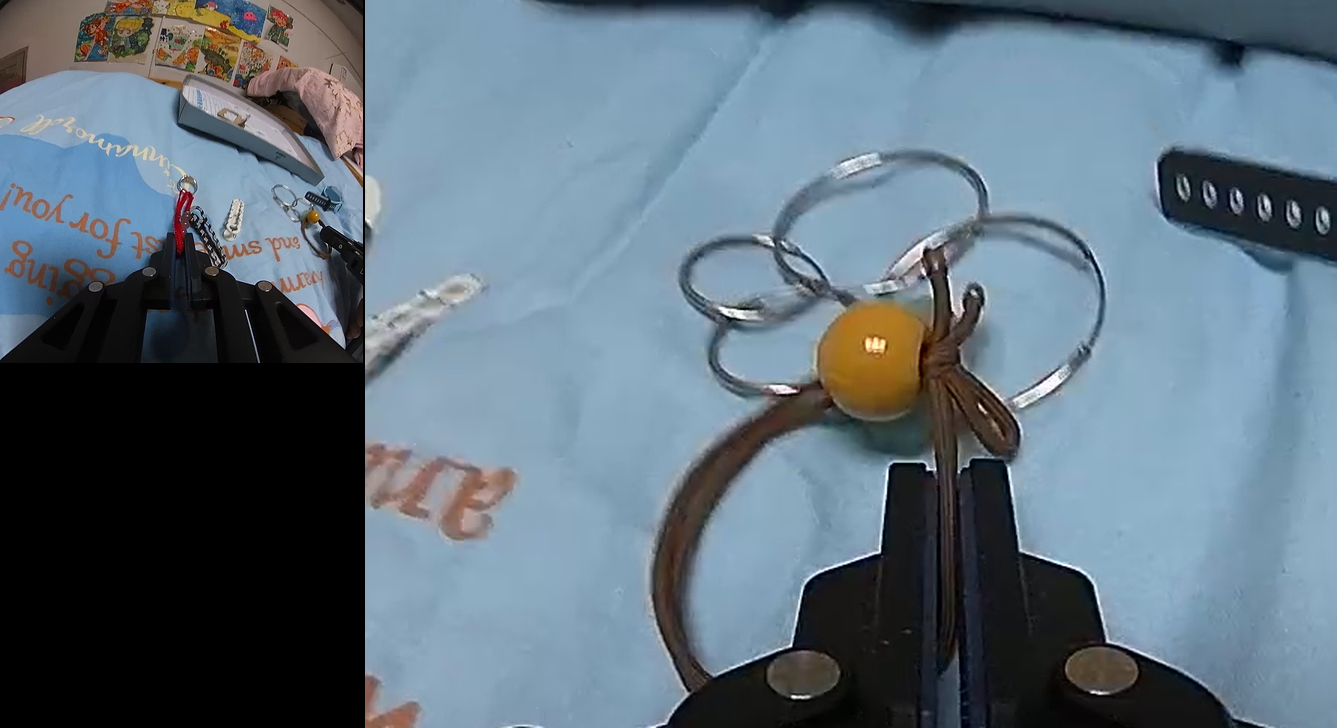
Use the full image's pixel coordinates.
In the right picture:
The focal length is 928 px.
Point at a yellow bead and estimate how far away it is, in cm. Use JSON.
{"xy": [873, 355], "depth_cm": 13.2}
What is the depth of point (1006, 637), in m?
0.085
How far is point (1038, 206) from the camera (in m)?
0.187
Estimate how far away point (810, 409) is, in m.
0.145
